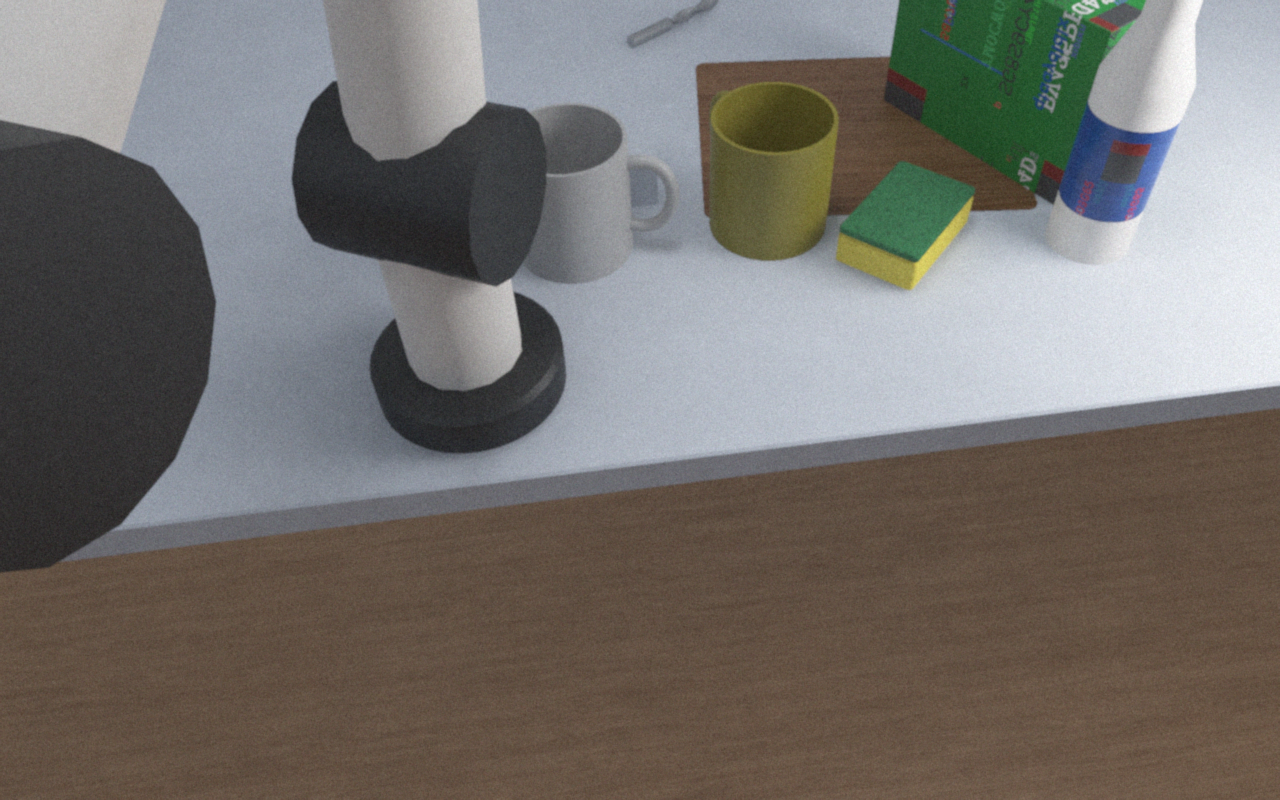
<question>I want to know how far the box located at (1005, 76) is from the camera.</question>
<answer>78.9 cm</answer>
<question>In this photo, does the spot at (282, 204) lie less than 30 cm from the point the shot was taken from? (Y/N)</question>
<answer>N</answer>
<question>What's the distance to the spot at (212, 643) from the camera position?</question>
<answer>147.5 cm</answer>
